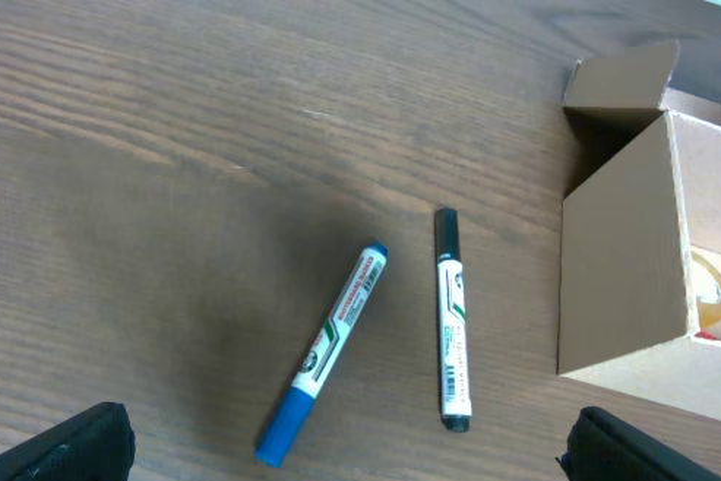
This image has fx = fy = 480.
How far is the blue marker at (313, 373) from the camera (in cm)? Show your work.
Physical size: about 13.8 cm
Edge pixels: (266, 463), (381, 244)
Size in pixels = sqrt((381 - 266)^2 + (463 - 244)^2) = 247 px
Depth = focal length * physical size / size in pixels = 480 * 13.8 / 247 = 26.8 cm
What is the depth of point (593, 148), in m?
0.38
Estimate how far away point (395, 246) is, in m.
0.31
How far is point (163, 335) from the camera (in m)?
0.26
